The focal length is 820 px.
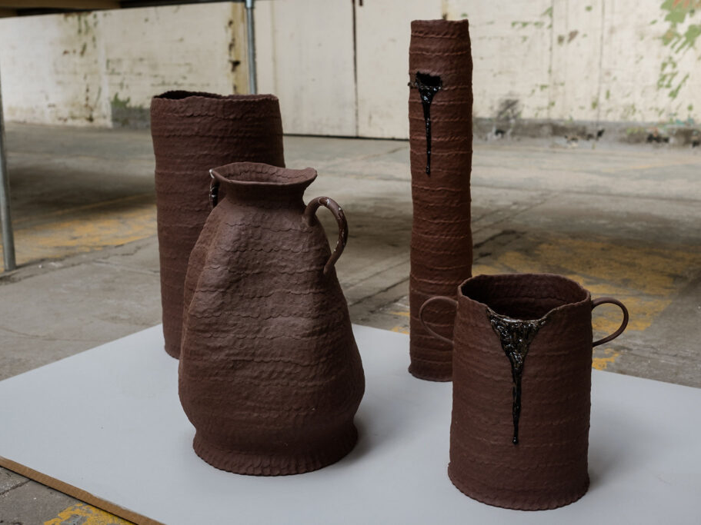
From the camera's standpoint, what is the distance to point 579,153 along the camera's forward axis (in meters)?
6.99

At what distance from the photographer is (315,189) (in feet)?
18.5

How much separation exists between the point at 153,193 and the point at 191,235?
3.35 metres

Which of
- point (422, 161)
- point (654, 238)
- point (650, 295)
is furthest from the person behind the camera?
point (654, 238)

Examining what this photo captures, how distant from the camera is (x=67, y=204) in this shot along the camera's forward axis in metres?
5.28

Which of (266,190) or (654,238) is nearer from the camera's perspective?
(266,190)

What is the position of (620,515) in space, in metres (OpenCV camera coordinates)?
(0.53, 0.50, 1.61)

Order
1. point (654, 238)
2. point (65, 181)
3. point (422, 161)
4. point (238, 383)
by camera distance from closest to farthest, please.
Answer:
point (238, 383) < point (422, 161) < point (654, 238) < point (65, 181)

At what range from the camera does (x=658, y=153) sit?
6.87m

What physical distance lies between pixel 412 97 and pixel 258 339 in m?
0.84

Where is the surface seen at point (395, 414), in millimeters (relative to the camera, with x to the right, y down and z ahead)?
(115, 385, 2075)

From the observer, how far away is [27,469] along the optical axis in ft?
6.10

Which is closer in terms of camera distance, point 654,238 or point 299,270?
point 299,270

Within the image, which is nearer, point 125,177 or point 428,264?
point 428,264

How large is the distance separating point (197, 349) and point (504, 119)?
6257 millimetres

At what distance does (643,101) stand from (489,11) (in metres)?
1.60

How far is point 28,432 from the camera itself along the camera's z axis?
2014 millimetres

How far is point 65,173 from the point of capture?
258 inches

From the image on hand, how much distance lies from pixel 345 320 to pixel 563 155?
543 centimetres

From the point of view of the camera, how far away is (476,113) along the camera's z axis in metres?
7.78

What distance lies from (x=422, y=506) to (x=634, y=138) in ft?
19.6

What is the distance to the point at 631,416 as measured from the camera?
206 cm

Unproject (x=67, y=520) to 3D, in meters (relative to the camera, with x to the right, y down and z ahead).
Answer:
(-0.59, 0.53, 1.71)
